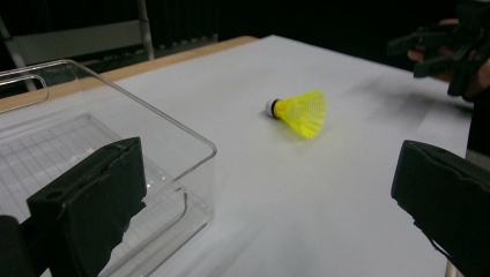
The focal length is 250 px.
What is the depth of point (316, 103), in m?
0.329
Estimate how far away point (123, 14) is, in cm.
174.0
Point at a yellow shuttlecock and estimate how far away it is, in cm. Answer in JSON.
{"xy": [299, 110], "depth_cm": 32.6}
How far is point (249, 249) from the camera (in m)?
0.202
